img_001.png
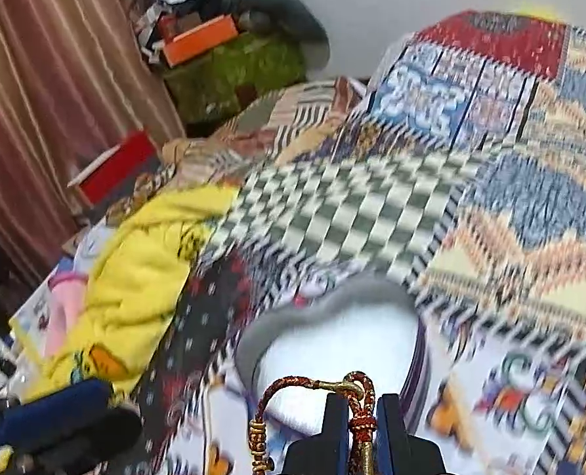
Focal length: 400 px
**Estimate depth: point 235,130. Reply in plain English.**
In this image, the depth of point 235,130 is roughly 112.7 centimetres.

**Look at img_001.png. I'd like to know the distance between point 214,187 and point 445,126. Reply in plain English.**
The Euclidean distance from point 214,187 to point 445,126 measures 32.0 centimetres.

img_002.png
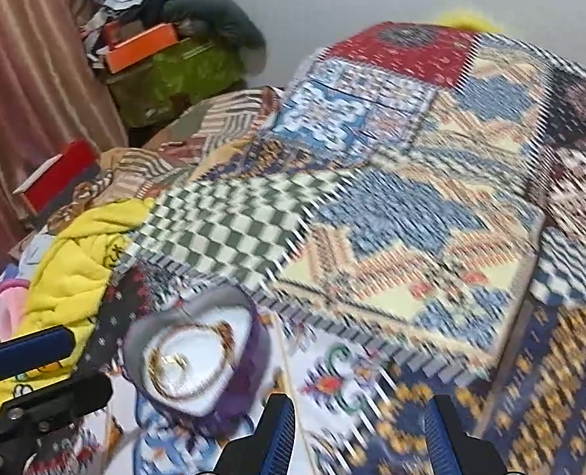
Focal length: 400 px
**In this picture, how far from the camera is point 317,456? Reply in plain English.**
Measured from the camera, point 317,456 is 20.6 centimetres away.

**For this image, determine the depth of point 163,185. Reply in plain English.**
Looking through the camera, point 163,185 is about 86.8 centimetres away.

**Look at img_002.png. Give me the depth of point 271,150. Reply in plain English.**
The distance from the camera to point 271,150 is 57.6 centimetres.

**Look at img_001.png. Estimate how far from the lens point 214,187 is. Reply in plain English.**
The distance between the camera and point 214,187 comes out to 55.9 centimetres.

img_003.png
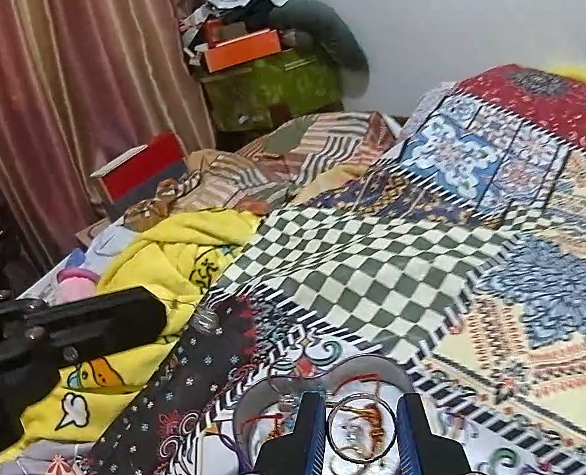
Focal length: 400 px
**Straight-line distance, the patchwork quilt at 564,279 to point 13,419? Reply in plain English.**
The distance of the patchwork quilt at 564,279 from point 13,419 is about 30.7 centimetres.

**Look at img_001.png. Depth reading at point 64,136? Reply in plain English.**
The camera sees point 64,136 at a depth of 154.1 centimetres.

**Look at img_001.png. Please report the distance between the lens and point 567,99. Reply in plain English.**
Seen from the camera, point 567,99 lies at a depth of 45.1 centimetres.

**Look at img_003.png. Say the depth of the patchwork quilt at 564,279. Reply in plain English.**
The depth of the patchwork quilt at 564,279 is 23.7 centimetres.

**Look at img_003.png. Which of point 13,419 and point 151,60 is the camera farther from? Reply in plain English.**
In terms of distance to the camera, between point 13,419 and point 151,60 the larger belongs to point 151,60.

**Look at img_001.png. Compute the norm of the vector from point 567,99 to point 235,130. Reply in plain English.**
The distance from point 567,99 to point 235,130 is 86.8 centimetres.

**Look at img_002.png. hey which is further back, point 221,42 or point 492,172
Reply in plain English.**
Of point 221,42 and point 492,172, the camera is farther from point 221,42.

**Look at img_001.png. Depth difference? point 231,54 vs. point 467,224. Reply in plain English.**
The range offset of point 231,54 beyond point 467,224 is 120.3 centimetres.

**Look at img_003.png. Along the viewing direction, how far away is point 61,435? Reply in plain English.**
Point 61,435 is at a depth of 38.3 centimetres.

